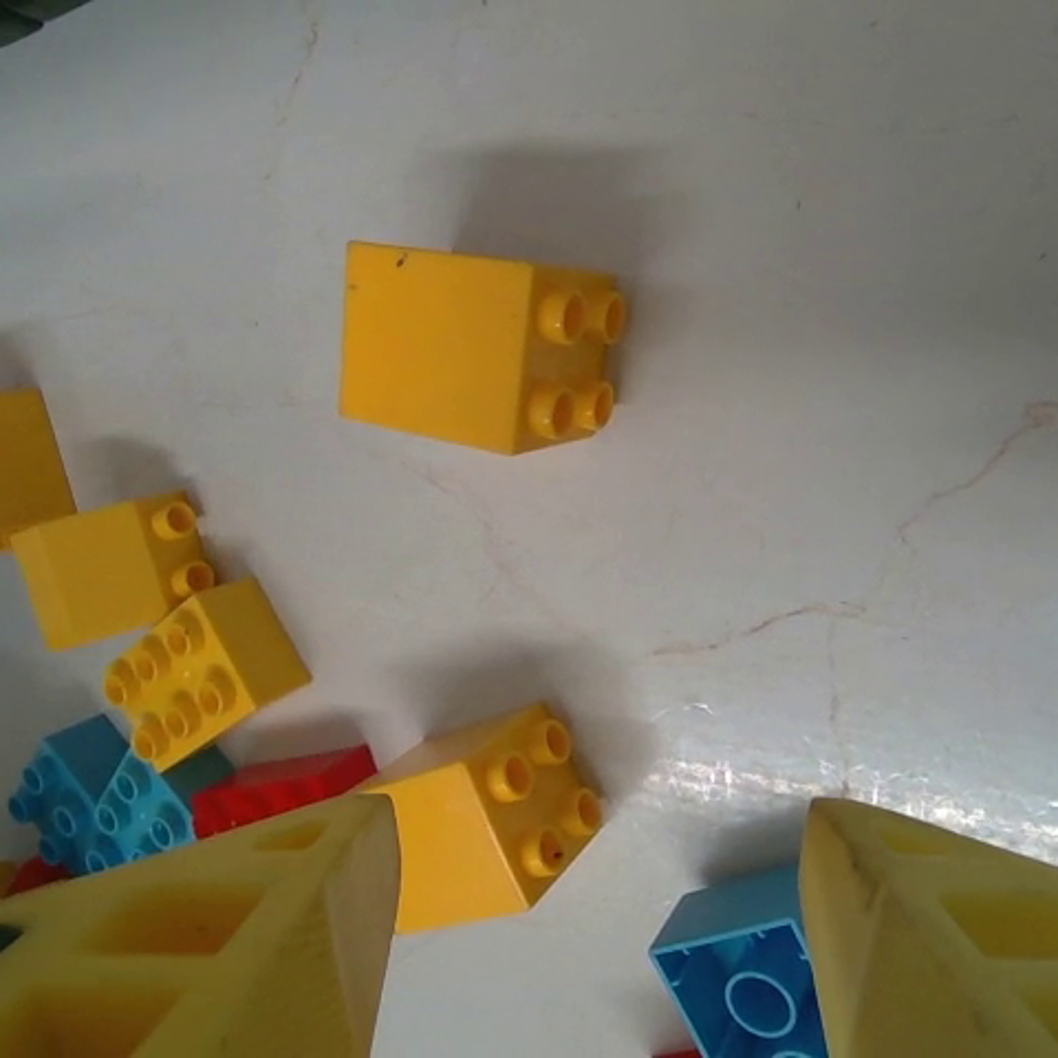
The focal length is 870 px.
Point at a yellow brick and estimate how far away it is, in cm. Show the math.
Location: (223, 655)
Endpoints: (166, 618), (232, 725)
Size in pixels = sqrt((232 - 166)**2 + (725 - 618)**2) = 126 px
Real size ~ 3.1 cm
Distance = focal length * real size / size in pixels = 870 * 3.1 / 126 = 21.4 cm
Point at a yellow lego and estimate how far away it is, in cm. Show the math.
Location: (468, 351)
Endpoints: (345, 337), (605, 368)
Size in pixels = sqrt((605 - 345)**2 + (368 - 337)**2) = 262 px
Real size ~ 4.8 cm
Distance = focal length * real size / size in pixels = 870 * 4.8 / 262 = 15.9 cm
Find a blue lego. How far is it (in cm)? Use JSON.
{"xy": [144, 805], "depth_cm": 23.4}
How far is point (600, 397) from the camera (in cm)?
16.3
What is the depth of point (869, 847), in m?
0.078
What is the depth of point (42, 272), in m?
0.238
